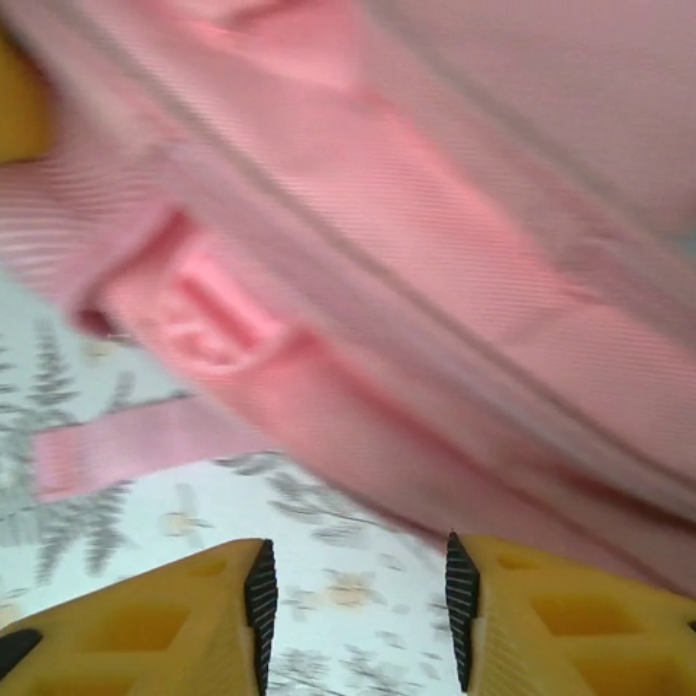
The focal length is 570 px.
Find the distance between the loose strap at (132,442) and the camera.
20.4 cm.
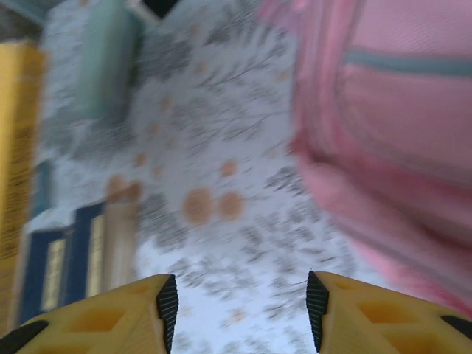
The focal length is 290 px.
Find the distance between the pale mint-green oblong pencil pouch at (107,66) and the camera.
37.1 cm.
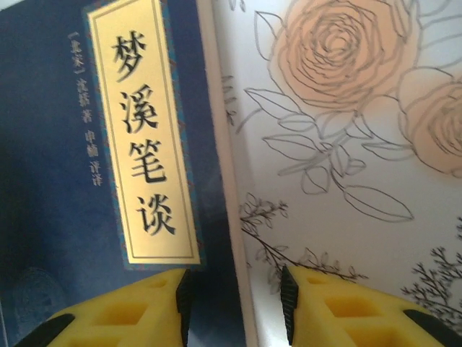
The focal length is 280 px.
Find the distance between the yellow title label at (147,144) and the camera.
9.7 cm.
